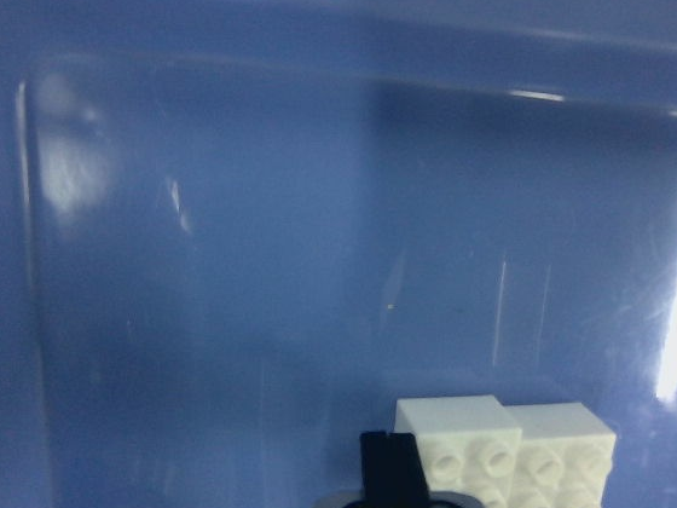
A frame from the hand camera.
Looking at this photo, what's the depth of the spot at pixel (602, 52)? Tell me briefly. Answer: Somewhere near 12.5 centimetres.
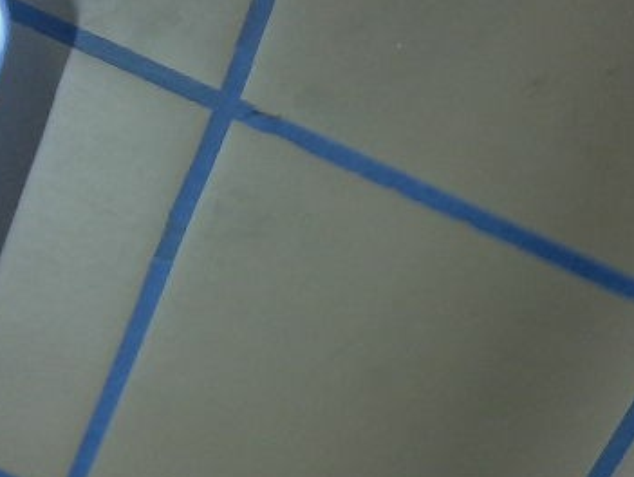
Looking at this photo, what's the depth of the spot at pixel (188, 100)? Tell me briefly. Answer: Somewhere near 39.1 centimetres.
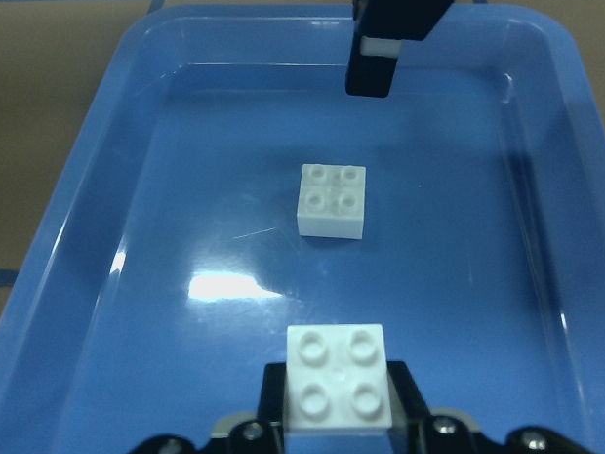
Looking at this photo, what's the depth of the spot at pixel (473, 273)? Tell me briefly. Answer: Somewhere near 21.8 centimetres.
